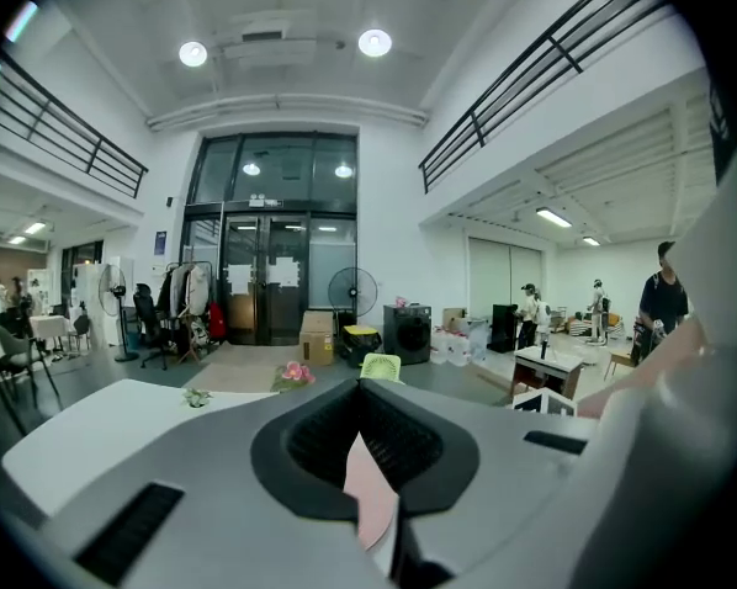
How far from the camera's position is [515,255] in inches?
189.86

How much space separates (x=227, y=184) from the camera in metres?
3.119

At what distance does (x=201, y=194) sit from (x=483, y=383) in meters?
6.535

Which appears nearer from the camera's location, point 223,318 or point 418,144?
point 223,318

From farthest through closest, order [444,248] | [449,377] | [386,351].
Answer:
[444,248]
[386,351]
[449,377]

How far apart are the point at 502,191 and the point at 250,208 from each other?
475.9 cm

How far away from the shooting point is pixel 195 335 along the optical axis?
2.584 meters

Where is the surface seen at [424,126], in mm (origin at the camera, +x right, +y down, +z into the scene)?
(1455, -4165, 3613)

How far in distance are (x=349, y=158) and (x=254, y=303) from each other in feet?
12.840

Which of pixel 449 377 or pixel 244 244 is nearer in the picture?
pixel 449 377

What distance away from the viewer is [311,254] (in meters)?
3.668

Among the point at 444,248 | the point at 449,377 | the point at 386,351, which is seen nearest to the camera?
the point at 449,377

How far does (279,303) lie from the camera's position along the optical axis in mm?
3532

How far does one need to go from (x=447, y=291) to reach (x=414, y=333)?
66.26 inches

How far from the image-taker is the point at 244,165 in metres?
3.239

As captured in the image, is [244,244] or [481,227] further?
[481,227]

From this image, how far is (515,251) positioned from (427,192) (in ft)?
11.432

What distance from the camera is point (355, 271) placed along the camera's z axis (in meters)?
3.708

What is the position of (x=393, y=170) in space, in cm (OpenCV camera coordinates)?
(59.0, -275.6, 370.0)

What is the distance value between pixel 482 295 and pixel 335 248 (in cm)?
378.8

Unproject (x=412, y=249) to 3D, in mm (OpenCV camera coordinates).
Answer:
(928, -947, 3852)

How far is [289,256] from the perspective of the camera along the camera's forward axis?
353.9 centimetres

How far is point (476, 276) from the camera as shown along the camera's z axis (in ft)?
14.350
